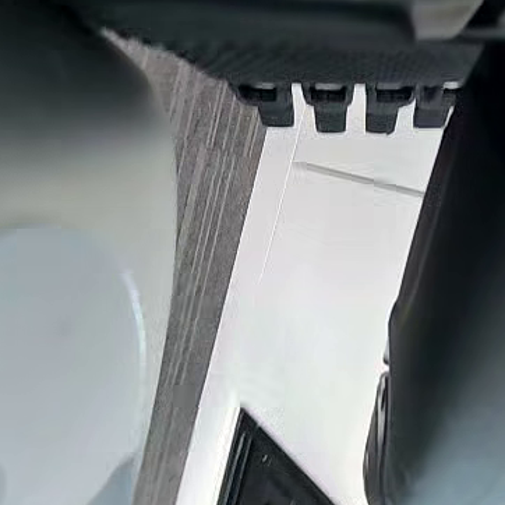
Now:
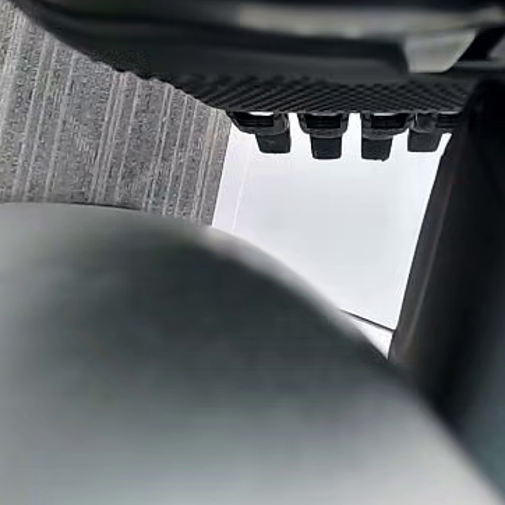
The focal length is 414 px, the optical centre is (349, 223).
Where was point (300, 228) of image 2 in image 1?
[378, 154]
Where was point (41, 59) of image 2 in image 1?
out of view
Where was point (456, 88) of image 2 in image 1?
on the gripper
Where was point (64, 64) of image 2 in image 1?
out of view
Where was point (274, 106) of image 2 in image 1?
on the gripper
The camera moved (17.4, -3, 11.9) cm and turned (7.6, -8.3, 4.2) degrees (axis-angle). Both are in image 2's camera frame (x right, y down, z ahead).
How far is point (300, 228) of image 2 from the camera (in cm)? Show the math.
In image 1: (378, 154)
Lens distortion: small
With the camera's turn undone = (378, 154) rotated by (-7.6, 8.3, -4.2) degrees = (435, 205)
Shift in x = 435 - 300 = 135 px
Pixels from centre = 435 - 349 = 86 px
Depth = (focal length * move right - pixels from centre * move ahead) / shift = (414 * 17.4 - 86 * 11.9) / 135 = (7203.6 - 1023.4) / 135 = 6180.2 / 135 = 45.8 cm
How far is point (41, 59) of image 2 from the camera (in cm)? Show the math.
In image 1: out of view, so can't triangulate
Estimated depth: about 55.0 cm
